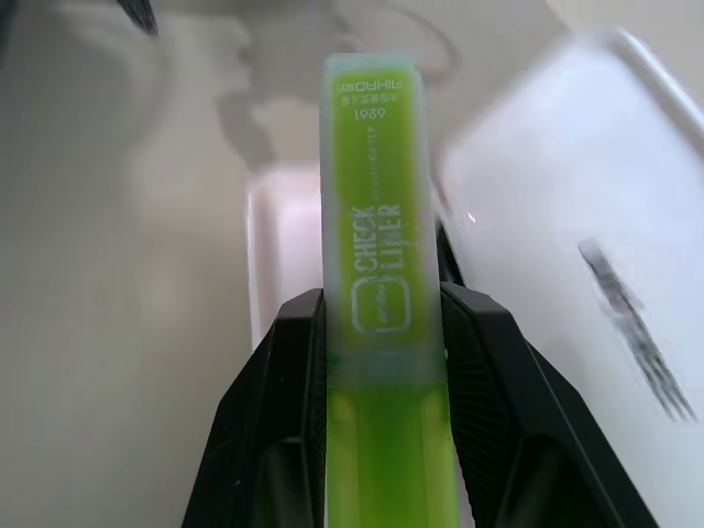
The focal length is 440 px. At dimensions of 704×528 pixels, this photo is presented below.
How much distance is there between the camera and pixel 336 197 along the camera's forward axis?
0.313 ft

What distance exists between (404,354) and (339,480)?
2.7 cm

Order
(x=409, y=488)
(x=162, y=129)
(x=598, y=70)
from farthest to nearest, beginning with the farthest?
(x=162, y=129)
(x=598, y=70)
(x=409, y=488)

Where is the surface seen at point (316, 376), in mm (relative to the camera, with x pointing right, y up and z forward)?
(-5, -17, 66)

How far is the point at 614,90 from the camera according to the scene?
172 mm

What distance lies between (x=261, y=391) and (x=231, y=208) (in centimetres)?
17.1

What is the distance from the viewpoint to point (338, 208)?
0.310 feet

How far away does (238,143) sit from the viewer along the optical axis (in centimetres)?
24.6

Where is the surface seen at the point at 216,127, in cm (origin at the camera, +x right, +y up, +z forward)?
(-7.6, 7.9, 25.1)

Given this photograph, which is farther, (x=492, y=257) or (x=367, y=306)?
(x=492, y=257)

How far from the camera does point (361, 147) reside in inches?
3.87

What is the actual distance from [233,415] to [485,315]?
44 mm

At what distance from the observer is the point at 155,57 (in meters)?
0.276

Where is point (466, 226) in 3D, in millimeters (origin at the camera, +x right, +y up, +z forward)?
(61, 19, 220)

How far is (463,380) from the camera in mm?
76

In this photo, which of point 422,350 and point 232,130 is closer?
point 422,350

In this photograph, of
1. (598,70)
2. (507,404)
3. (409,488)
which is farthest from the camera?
(598,70)

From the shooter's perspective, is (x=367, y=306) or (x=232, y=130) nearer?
(x=367, y=306)

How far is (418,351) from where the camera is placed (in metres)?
0.085

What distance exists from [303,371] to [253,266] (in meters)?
0.144

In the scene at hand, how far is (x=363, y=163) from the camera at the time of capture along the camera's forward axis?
9.7cm

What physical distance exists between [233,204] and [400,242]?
15.2cm

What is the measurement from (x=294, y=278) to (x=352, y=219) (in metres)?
0.113
